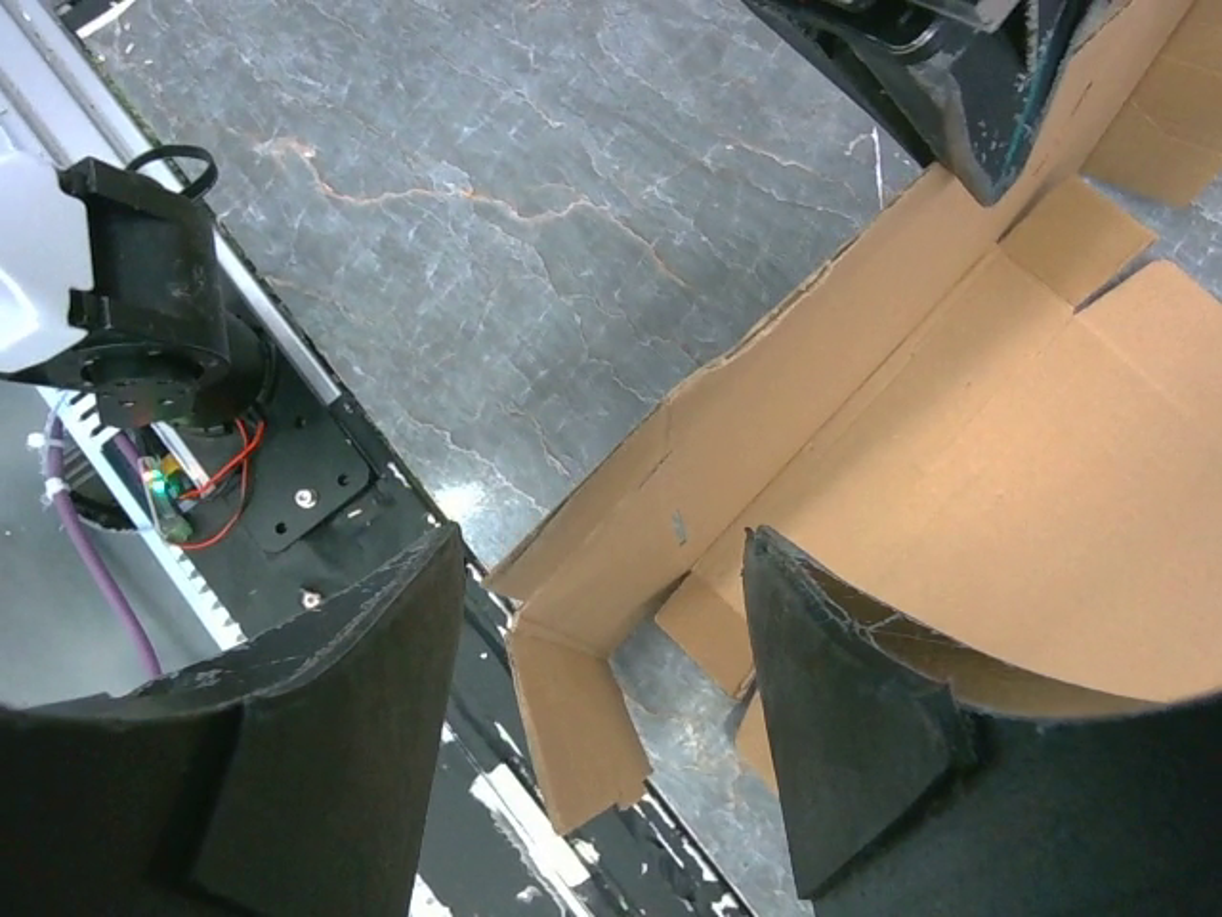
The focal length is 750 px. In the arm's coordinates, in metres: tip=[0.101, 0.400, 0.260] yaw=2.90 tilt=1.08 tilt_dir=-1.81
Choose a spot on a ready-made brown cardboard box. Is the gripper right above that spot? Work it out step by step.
Ready-made brown cardboard box: at (990, 449)
Spot straight below the gripper: (605, 569)
Error right in the picture ≈ 0.210 m
Error up in the picture ≈ 0.070 m
Picture right, in the arm's axes = (cos(yaw), sin(yaw)) = (cos(2.90), sin(2.90)) = (-0.971, 0.239)
Picture up, in the arm's axes = (-sin(yaw), cos(yaw)) = (-0.239, -0.971)
Move = error right × picture right + error up × picture up = 0.210 × (-0.971, 0.239) + 0.070 × (-0.239, -0.971) = (-0.221, -0.018) m
Target = tip + move = (0.101, 0.400) + (-0.221, -0.018) = (-0.120, 0.382) m
Length of the move = √((-0.221)² + (-0.018)²) = 0.222 m
Lined up (within 0.02 m)? 0.222 ≥ 0.02, so no
